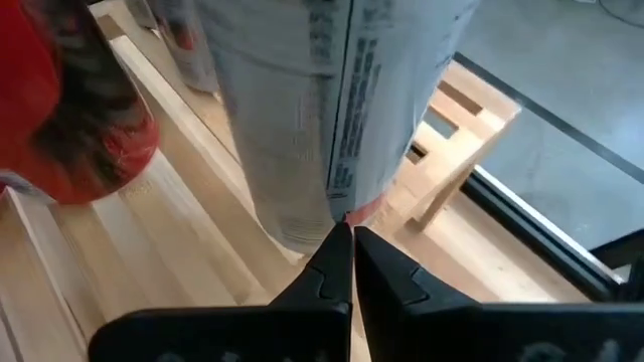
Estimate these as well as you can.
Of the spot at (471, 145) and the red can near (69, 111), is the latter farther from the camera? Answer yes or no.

no

